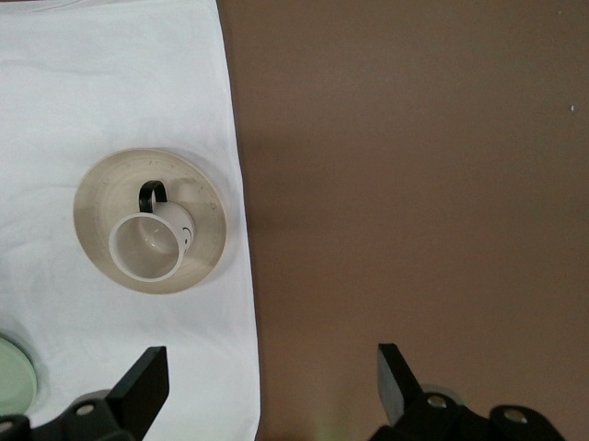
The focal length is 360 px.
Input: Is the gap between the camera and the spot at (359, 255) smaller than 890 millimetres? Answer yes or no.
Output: yes
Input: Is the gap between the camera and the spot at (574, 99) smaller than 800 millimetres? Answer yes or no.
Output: yes
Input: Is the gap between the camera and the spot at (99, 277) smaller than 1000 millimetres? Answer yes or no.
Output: yes
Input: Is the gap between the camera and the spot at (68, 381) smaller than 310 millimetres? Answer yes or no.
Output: no
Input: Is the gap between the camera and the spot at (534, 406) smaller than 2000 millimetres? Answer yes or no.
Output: yes
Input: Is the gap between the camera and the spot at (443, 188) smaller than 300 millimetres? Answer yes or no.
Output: no
